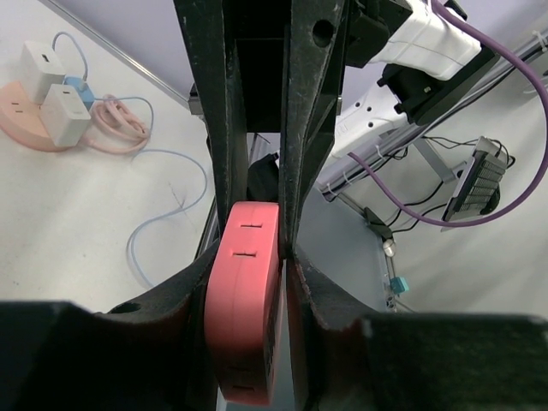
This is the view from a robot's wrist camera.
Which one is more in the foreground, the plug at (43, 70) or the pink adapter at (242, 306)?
The pink adapter.
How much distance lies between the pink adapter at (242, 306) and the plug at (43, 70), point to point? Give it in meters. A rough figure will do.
0.47 meters.
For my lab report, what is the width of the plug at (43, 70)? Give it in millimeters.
59 millimeters.
